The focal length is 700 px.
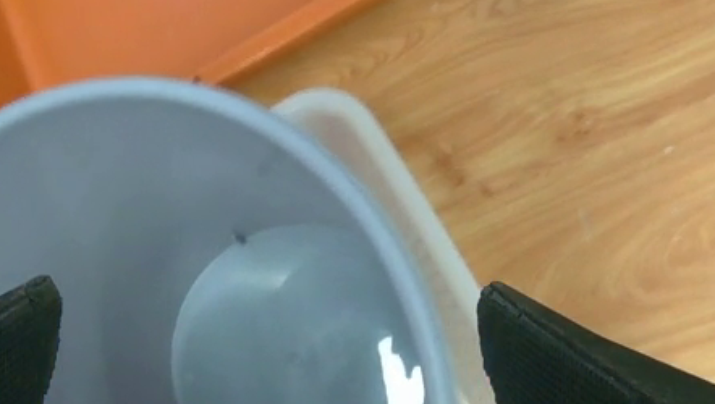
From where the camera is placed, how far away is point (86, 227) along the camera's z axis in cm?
33.3

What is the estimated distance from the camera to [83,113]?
25.7cm

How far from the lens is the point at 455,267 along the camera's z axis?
391mm

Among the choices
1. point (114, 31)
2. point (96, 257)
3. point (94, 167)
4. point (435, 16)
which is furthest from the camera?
point (114, 31)

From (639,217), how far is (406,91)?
0.176m

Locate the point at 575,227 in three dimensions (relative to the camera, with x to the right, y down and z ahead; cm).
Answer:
(14.2, 1.7, 48.3)

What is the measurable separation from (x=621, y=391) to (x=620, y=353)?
16 mm

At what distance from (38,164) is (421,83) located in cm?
30.1

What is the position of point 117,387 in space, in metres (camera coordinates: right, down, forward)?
(-0.134, 0.104, 0.376)

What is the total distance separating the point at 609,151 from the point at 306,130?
0.674 feet

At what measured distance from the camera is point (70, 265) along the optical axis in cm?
33.6

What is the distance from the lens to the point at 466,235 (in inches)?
19.47

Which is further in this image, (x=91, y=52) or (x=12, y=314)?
(x=91, y=52)

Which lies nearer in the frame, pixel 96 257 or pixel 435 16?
pixel 96 257

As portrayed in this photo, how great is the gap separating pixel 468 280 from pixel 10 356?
0.302m

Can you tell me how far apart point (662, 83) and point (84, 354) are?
0.400 meters

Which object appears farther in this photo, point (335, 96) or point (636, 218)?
point (636, 218)

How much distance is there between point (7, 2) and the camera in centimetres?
57.3

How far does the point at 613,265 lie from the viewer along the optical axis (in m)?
0.476

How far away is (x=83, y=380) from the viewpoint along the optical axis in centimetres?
35.9

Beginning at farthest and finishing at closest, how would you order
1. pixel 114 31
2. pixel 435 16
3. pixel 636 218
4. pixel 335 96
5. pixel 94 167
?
pixel 114 31
pixel 435 16
pixel 636 218
pixel 335 96
pixel 94 167

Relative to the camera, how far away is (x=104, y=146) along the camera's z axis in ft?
0.938

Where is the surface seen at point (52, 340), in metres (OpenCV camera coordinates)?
(-0.061, 0.028, 0.134)
